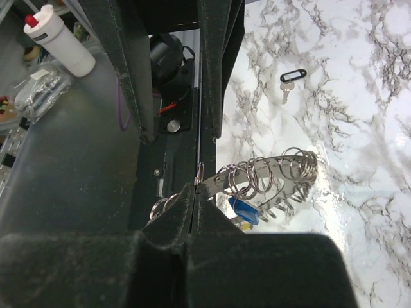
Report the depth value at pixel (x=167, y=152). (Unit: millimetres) 491 millimetres
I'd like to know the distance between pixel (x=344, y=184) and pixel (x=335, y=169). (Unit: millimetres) 25 millimetres
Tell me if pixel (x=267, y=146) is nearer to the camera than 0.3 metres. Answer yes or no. no
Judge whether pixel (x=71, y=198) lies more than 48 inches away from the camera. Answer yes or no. no
